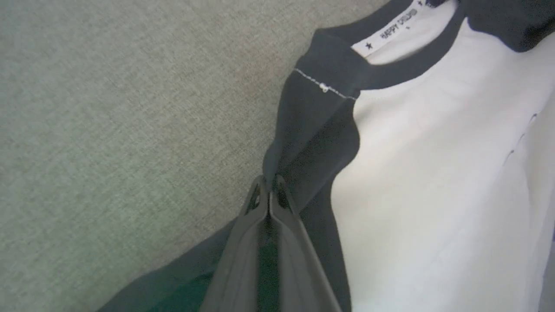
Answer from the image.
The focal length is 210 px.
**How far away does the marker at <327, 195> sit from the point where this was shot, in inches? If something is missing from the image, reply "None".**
None

**Where along the depth axis is the garment at <312, 143>, counting from the camera, in inches? If something is missing from the image, reply "None".**
around 5 in

**distance the spot at <393, 74> and the spot at <436, 50>
Give it in inches.**
around 2 in

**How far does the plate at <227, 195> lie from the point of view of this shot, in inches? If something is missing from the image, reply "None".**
None

